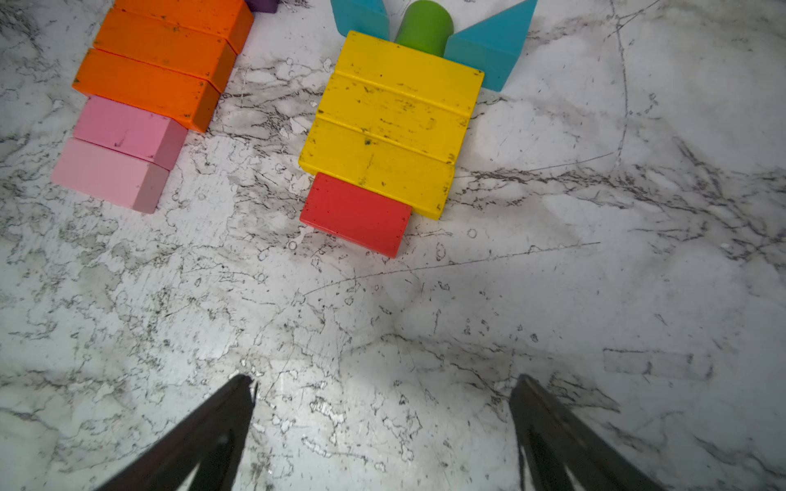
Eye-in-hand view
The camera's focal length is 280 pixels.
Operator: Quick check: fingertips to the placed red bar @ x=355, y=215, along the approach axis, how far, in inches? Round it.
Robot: roughly 3 in
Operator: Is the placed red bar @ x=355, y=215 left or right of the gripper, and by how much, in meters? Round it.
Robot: left by 0.02 m
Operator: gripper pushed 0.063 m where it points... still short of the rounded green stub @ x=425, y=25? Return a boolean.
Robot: true
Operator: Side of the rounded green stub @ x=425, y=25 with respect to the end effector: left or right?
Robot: right
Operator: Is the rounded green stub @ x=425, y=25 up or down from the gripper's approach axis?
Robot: up
